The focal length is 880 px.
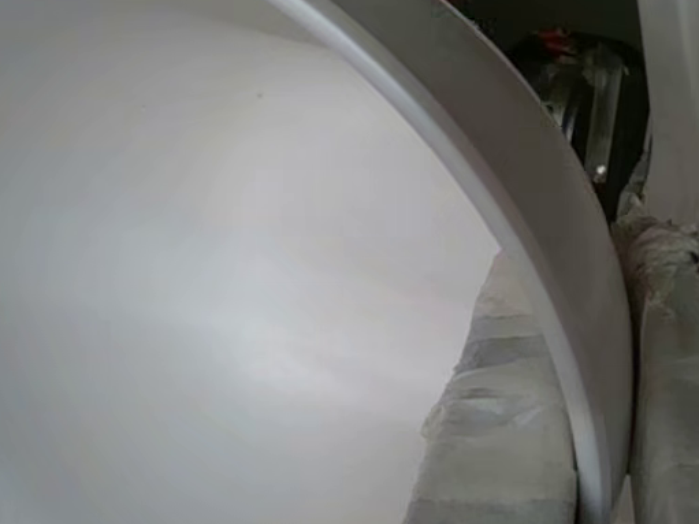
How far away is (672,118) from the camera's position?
0.587 metres

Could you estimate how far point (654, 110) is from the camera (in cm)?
58.5

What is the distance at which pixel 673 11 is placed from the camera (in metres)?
0.555

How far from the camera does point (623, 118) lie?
699 mm

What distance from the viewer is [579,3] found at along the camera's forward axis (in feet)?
1.944

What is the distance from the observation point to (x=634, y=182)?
0.686m

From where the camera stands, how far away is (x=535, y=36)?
0.641 metres
